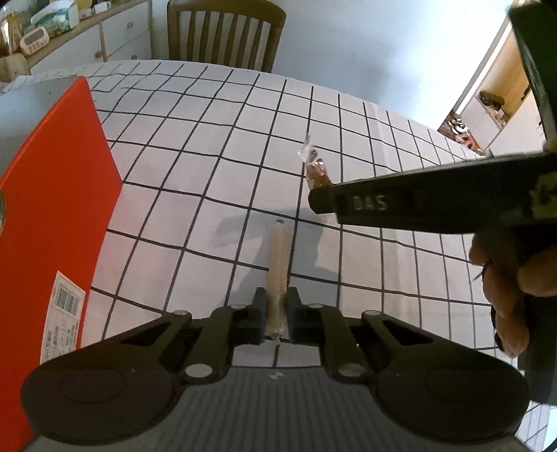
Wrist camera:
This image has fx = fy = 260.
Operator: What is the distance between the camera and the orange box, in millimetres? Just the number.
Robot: 97
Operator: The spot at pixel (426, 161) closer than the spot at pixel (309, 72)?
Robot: Yes.
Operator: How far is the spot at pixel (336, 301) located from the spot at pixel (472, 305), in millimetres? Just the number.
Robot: 149
